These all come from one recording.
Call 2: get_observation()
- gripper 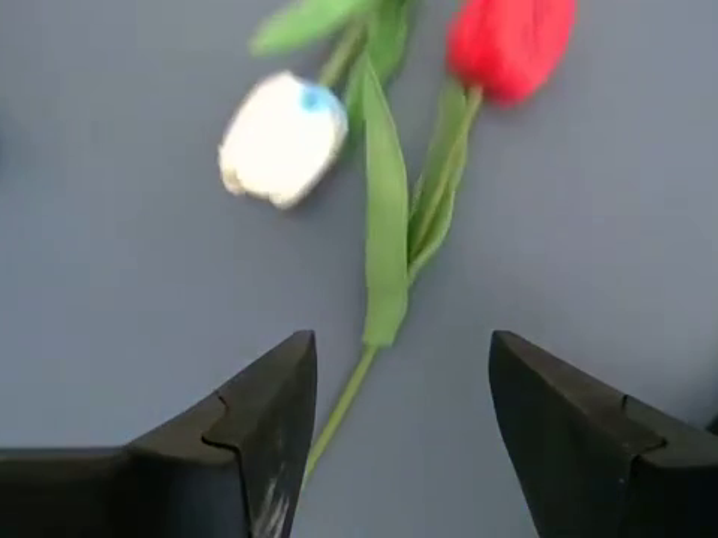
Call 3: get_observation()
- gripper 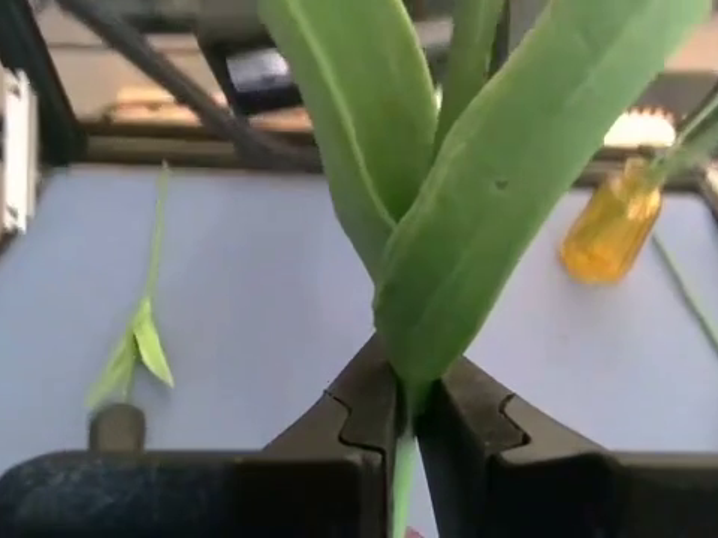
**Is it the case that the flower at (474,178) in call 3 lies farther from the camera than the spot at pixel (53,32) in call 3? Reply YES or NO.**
NO

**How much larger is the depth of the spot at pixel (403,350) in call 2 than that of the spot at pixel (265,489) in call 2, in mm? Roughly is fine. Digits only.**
137

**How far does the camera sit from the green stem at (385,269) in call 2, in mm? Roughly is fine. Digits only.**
194

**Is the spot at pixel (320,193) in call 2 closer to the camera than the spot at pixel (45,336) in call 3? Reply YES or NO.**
YES

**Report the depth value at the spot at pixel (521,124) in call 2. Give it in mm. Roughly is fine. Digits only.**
180

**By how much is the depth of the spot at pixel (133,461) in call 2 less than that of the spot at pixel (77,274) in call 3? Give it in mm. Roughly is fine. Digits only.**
399

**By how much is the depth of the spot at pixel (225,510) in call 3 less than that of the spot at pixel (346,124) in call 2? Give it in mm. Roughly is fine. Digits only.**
149

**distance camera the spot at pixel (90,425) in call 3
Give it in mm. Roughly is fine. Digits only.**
316

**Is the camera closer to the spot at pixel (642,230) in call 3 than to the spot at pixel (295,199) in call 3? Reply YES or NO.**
YES

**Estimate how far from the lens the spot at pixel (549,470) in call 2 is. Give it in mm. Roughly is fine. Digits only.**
78

